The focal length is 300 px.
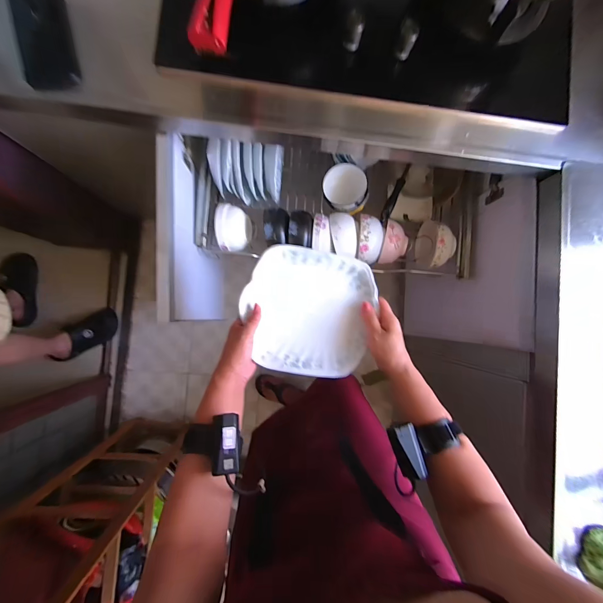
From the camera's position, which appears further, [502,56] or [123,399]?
[123,399]

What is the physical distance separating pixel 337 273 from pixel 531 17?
61.4 cm

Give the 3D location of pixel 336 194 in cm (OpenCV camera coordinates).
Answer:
(9.1, -28.0, 78.9)

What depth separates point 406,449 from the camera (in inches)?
15.89

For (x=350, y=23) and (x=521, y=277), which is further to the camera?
(x=521, y=277)

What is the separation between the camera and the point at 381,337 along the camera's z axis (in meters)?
0.472

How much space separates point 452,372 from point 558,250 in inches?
15.41

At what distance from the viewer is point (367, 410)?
28.40 inches

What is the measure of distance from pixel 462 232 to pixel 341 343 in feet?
1.752

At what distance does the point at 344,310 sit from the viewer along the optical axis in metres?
0.510

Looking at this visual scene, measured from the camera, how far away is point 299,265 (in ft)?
1.627

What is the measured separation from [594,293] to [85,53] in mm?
1209

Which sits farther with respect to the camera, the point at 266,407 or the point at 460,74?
the point at 266,407

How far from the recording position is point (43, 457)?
0.905m

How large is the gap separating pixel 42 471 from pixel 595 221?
1504 mm

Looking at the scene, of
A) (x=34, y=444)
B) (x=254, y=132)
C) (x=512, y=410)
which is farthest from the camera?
(x=34, y=444)

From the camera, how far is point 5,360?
3.249ft

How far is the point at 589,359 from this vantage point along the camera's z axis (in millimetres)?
556

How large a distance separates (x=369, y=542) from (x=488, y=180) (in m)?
0.797

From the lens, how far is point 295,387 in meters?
1.262

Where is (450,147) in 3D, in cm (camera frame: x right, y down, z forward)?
(39.1, -40.4, 79.3)

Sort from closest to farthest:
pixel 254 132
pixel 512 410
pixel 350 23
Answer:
1. pixel 350 23
2. pixel 512 410
3. pixel 254 132

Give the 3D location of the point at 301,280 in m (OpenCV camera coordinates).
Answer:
(0.000, -0.034, 0.502)
